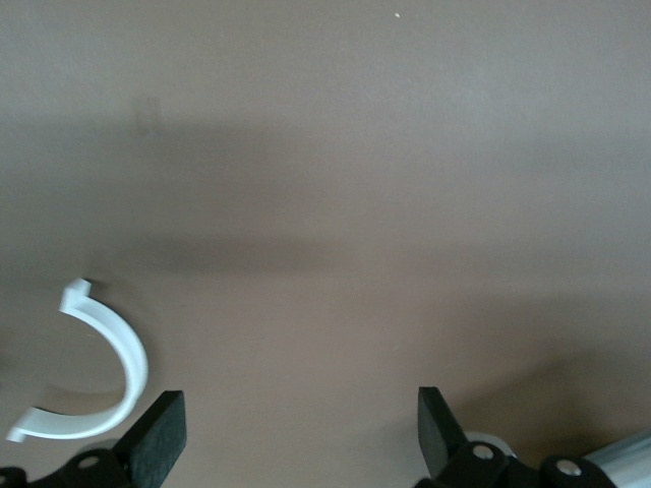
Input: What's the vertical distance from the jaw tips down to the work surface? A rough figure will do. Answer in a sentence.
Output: I'd estimate 0.21 meters.
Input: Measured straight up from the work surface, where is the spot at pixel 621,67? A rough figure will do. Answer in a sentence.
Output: It's 0.00 meters up.
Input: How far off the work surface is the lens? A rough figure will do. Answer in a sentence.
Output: It's 0.34 meters up.
